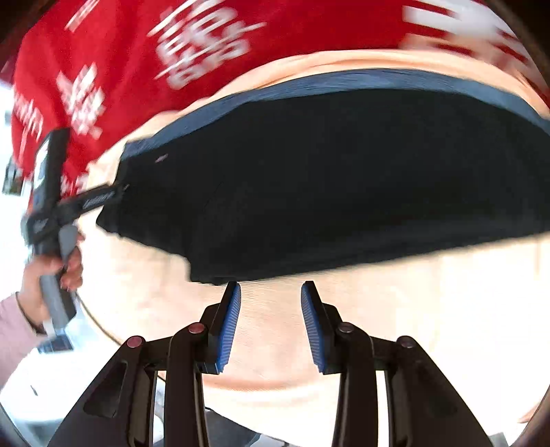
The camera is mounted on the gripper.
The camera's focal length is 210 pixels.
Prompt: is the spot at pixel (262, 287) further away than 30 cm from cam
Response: no

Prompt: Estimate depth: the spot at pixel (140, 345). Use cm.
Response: roughly 6.4 cm

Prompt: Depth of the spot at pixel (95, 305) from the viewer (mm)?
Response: roughly 359 mm

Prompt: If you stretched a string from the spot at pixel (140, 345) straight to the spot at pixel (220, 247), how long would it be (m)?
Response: roughly 0.141 m

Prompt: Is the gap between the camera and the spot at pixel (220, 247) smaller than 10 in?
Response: yes

